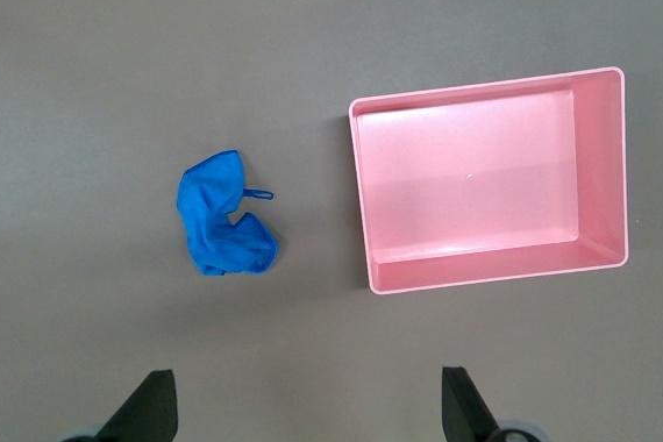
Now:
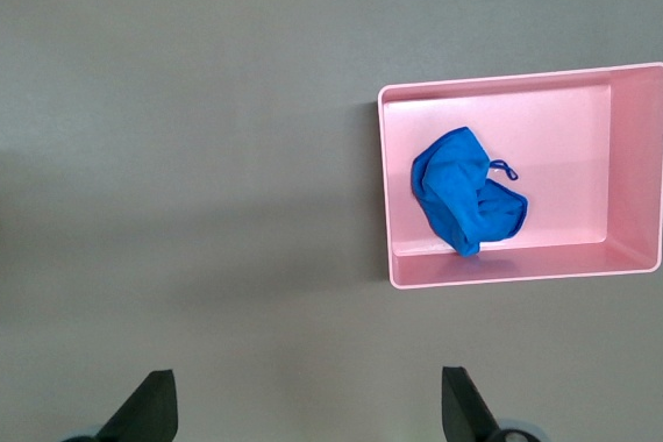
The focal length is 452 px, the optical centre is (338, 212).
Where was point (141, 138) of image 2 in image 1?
[123, 160]
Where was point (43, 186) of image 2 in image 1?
[27, 211]
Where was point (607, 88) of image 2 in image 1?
[569, 93]
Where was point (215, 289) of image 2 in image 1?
[201, 304]
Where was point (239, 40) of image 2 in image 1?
[214, 61]
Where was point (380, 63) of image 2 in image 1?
[352, 78]
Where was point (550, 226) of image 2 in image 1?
[524, 227]
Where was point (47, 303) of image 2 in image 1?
[34, 326]
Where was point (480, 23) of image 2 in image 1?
[446, 36]
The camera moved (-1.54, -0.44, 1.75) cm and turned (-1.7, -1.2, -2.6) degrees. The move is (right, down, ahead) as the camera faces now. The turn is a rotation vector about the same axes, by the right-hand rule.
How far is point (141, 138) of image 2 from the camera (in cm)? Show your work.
Same point in image 1: (123, 160)
Lens distortion: small
With the camera's turn undone = (123, 160) rotated by (1.7, 1.2, 2.6) degrees = (136, 137)
Shift in x = 136 - 141 = -5 px, too small to triangulate
Depth ~ 62.6 cm
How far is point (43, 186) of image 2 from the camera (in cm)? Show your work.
Same point in image 1: (27, 211)
Lens distortion: small
With the camera's turn undone = (27, 211) rotated by (1.7, 1.2, 2.6) degrees = (41, 184)
Shift in x = 41 - 43 = -2 px, too small to triangulate
Depth ~ 64.5 cm
